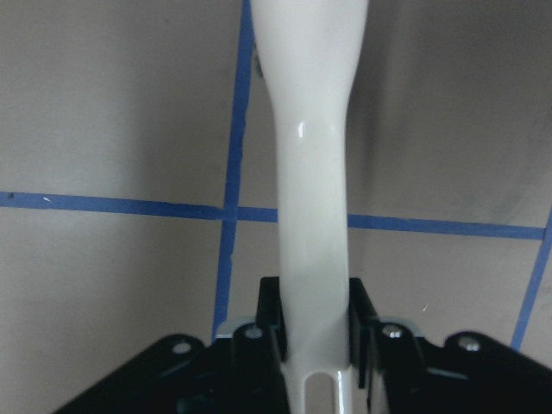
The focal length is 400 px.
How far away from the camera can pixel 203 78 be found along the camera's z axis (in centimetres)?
24.9

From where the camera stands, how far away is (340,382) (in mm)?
138

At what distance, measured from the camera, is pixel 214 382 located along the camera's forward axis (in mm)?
101

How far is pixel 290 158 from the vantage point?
0.455 ft

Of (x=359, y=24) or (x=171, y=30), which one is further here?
(x=171, y=30)

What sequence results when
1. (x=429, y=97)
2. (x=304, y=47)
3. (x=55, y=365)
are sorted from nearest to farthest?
1. (x=304, y=47)
2. (x=429, y=97)
3. (x=55, y=365)

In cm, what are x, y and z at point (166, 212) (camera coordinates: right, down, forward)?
(-7.8, 0.5, 27.0)

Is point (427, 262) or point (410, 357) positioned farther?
point (427, 262)

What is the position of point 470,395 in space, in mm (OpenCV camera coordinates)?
(45, 46, 98)

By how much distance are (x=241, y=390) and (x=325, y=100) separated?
9.4 cm

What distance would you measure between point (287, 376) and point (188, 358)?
4.8 centimetres

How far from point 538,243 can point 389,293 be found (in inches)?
4.78

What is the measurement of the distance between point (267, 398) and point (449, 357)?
5.0 cm

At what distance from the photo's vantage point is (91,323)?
28.5 cm

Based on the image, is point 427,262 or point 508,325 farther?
point 508,325

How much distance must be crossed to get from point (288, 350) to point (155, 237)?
166mm

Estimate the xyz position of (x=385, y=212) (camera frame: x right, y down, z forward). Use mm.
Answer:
(72, 5, 287)

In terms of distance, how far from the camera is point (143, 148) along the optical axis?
25.7 centimetres

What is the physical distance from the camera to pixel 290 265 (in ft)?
0.452

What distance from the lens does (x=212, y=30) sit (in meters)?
0.242

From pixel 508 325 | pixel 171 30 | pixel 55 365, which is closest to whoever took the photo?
pixel 171 30

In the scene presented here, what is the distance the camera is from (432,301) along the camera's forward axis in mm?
311

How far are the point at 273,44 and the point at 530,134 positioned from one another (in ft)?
0.753
